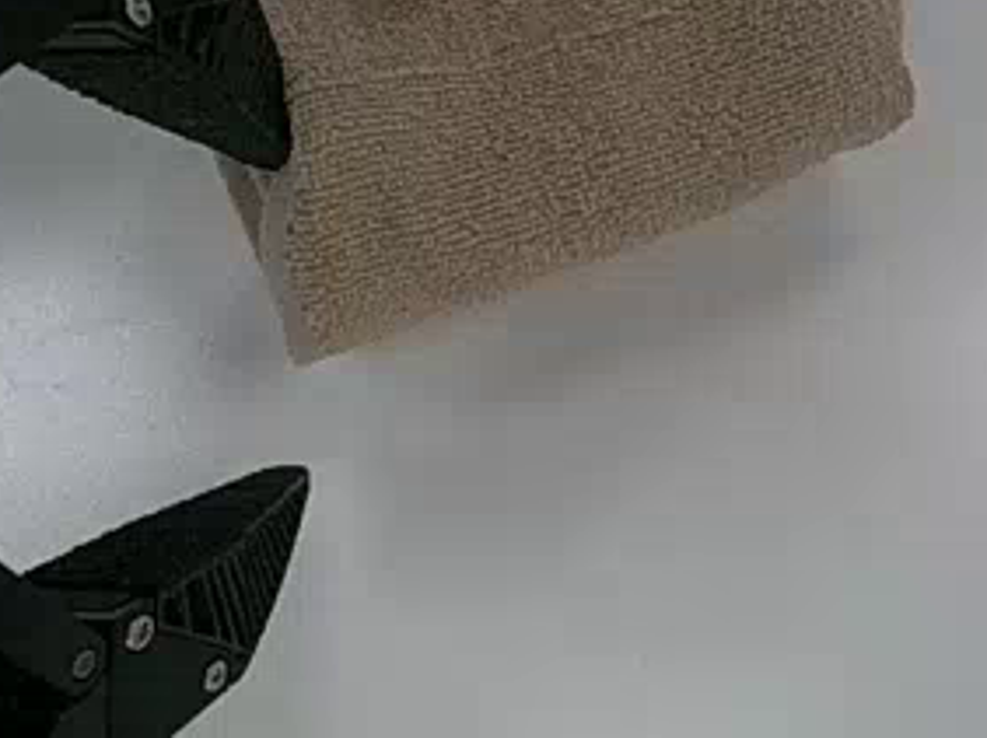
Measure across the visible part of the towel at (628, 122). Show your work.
Physical span ≈ 15.5 cm
Opposite edges: (297, 130), (909, 117)
Span in pixels = sqrt((909 - 297)^2 + (130 - 117)^2) = 612 px
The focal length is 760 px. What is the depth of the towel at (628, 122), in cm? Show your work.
Distance from the camera = focal length * physical span / span in pixels = 760 * 15.5 / 612 = 19.2 cm
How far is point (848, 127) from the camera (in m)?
0.204
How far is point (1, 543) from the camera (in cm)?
19.7
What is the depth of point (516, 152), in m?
0.207
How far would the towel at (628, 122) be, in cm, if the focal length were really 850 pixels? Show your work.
Distance from the camera = focal length * physical span / span in pixels = 850 * 15.5 / 612 = 21.5 cm
